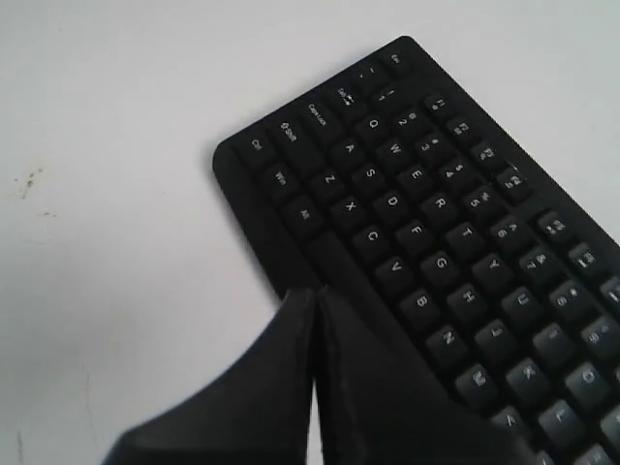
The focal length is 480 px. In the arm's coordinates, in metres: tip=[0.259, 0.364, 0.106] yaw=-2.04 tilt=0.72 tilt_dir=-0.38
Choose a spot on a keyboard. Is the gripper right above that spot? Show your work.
Keyboard: at (380, 189)
Spot straight below the gripper: (324, 369)
Offset right in the image ≈ 0.028 m
Offset up in the image ≈ 0.086 m
Image right, in the arm's axes = (cos(yaw), sin(yaw)) = (cos(-2.04), sin(-2.04)) = (-0.452, -0.892)
Image up, in the arm's axes = (-sin(yaw), cos(yaw)) = (0.892, -0.452)
Move = offset right × image right + offset up × image up = 0.028 × (-0.452, -0.892) + 0.086 × (0.892, -0.452) = (0.064, -0.064) m
Goal = tip + move = (0.259, 0.364) + (0.064, -0.064) = (0.323, 0.300) m
Distance to move = √(0.064² + (-0.064)²) = 0.091 m
Lined up (within 0.02 m)? 0.091 ≥ 0.02, so no
